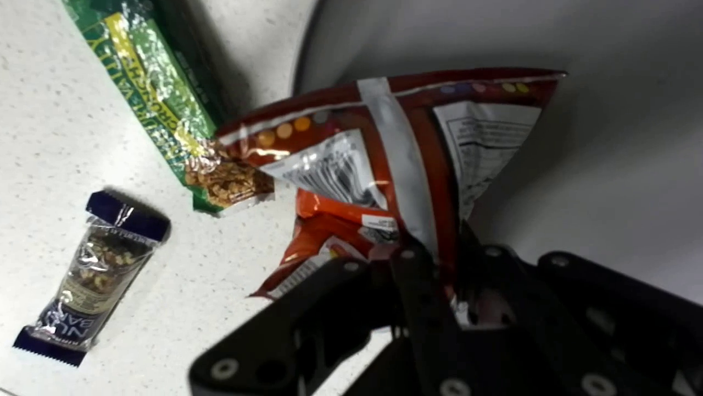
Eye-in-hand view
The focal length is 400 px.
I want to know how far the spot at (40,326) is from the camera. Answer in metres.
about 0.282 metres
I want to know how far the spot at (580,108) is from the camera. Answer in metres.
about 0.183 metres
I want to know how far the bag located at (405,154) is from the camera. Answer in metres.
about 0.133 metres
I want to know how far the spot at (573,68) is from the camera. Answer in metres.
about 0.175 metres
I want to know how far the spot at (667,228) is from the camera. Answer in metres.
about 0.207 metres
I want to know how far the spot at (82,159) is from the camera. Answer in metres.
about 0.229 metres
